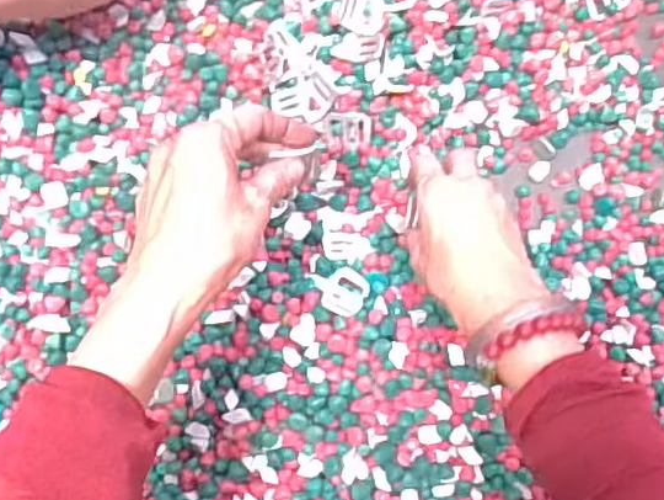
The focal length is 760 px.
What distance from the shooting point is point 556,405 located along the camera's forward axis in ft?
1.125

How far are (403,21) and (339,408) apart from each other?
0.255 meters

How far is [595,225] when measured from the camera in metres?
0.515

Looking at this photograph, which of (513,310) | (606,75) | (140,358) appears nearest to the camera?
(140,358)

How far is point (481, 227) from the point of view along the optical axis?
424mm

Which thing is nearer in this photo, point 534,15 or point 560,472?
point 560,472

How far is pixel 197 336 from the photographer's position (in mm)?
498

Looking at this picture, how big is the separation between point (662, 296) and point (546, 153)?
123 millimetres

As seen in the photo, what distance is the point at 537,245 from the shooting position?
510mm

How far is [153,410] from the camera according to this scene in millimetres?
498

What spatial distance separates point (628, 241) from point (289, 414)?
0.256 meters

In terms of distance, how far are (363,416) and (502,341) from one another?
143 millimetres

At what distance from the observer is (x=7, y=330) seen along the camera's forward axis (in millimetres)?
488

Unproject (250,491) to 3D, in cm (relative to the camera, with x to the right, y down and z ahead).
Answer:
(-5.2, 15.4, 48.5)

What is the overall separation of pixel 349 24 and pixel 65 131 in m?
0.200

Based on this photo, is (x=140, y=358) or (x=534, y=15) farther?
(x=534, y=15)

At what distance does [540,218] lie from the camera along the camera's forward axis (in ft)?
1.712

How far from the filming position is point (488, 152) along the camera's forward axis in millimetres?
529

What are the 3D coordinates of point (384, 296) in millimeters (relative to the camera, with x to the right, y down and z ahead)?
(34, 30, 491)

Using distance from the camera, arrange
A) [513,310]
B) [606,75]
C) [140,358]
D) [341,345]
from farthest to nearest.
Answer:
[606,75] → [341,345] → [513,310] → [140,358]

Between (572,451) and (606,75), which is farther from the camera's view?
(606,75)

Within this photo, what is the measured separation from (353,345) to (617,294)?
18.0 cm

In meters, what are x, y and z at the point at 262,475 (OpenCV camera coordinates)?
(-0.044, 0.143, 0.484)
